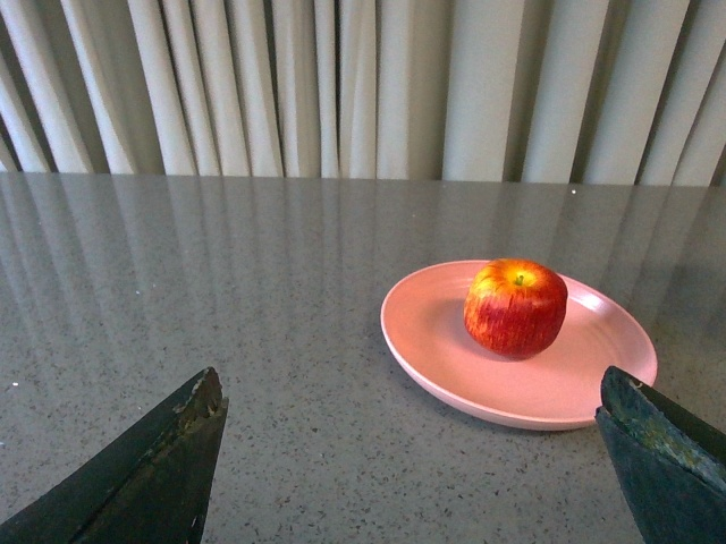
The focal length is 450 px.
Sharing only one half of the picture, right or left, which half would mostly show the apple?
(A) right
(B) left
(A)
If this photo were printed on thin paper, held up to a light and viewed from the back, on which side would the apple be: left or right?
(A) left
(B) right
(A)
